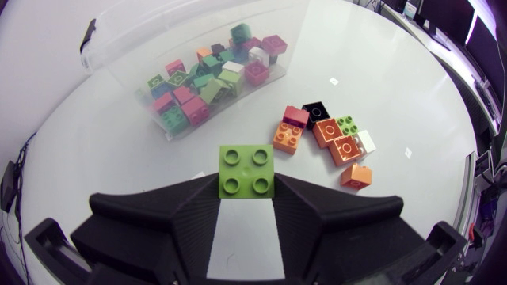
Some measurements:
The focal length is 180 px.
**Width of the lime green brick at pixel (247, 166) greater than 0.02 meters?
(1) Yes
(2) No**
1

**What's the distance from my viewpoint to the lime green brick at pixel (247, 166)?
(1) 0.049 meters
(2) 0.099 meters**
2

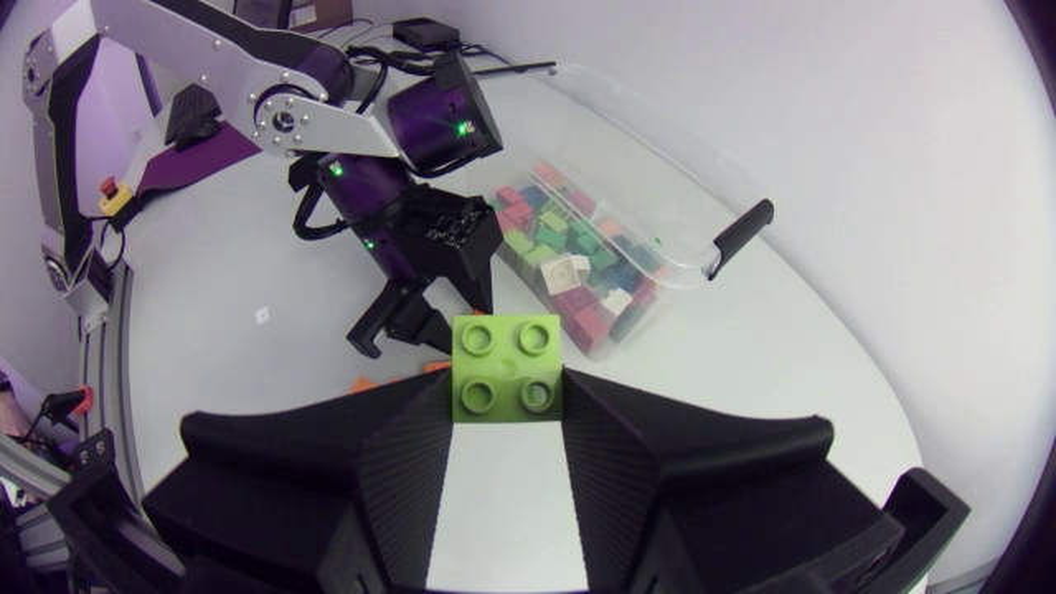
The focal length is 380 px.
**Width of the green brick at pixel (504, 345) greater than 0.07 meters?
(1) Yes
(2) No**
2

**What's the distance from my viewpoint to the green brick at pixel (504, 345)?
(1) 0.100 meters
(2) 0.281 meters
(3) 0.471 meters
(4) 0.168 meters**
1

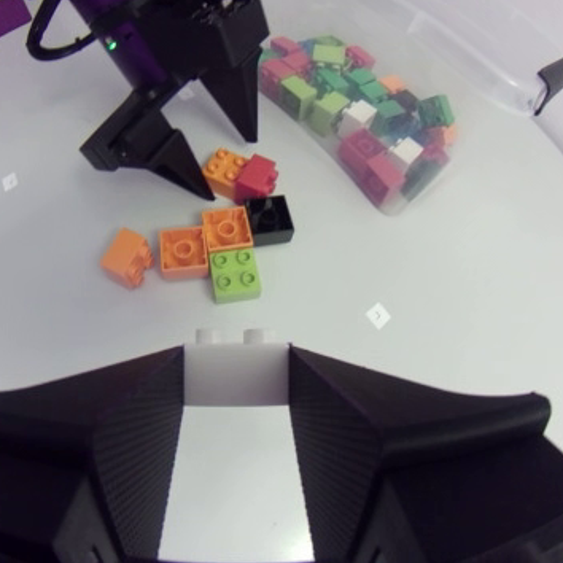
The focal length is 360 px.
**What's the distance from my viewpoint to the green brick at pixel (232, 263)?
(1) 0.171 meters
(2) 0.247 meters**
2

